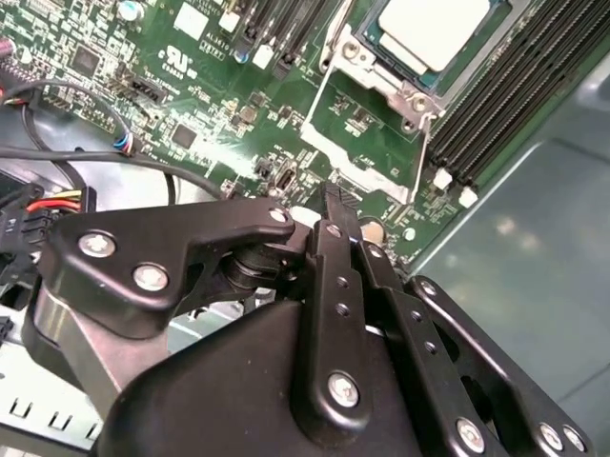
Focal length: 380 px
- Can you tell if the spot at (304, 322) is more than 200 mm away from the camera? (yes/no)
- No.
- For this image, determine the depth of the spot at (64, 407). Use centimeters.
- The depth is 18.3 cm.
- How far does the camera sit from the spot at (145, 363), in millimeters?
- 65 mm or so.
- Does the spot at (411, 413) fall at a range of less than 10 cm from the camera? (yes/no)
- Yes.
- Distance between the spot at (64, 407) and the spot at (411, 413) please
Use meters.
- It comes to 0.184 m.
